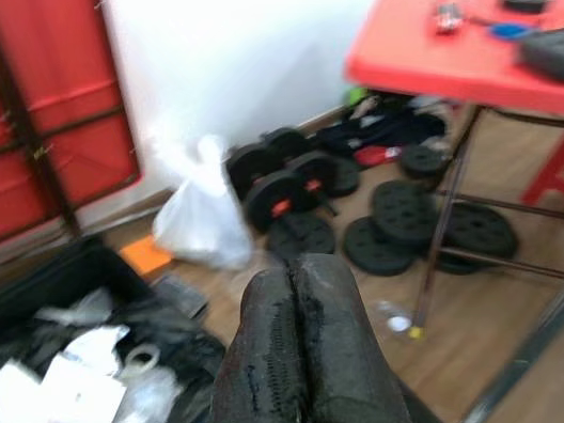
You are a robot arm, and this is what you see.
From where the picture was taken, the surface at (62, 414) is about 27.6 inches away.
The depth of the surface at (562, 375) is 38.1 inches.
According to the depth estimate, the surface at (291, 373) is 2.7 inches from the camera.
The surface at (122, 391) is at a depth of 27.5 inches.
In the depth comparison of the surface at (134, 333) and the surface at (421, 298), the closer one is the surface at (134, 333).
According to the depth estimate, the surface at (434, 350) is 38.9 inches from the camera.
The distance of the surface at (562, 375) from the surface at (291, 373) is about 44.8 inches.
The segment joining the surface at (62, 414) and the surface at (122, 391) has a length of 4.3 inches.
